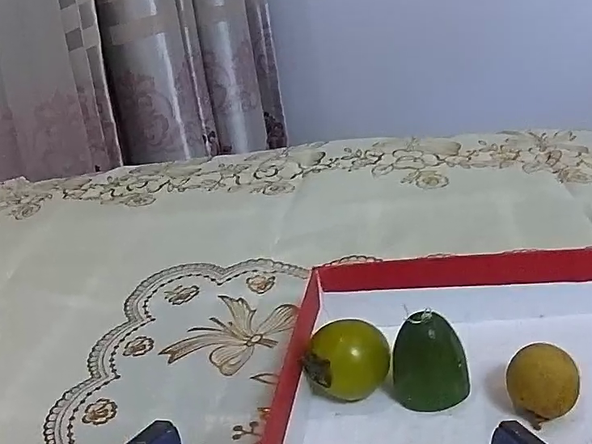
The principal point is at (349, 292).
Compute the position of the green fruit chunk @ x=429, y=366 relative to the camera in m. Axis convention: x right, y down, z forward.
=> [0.035, 0.032, 0.232]
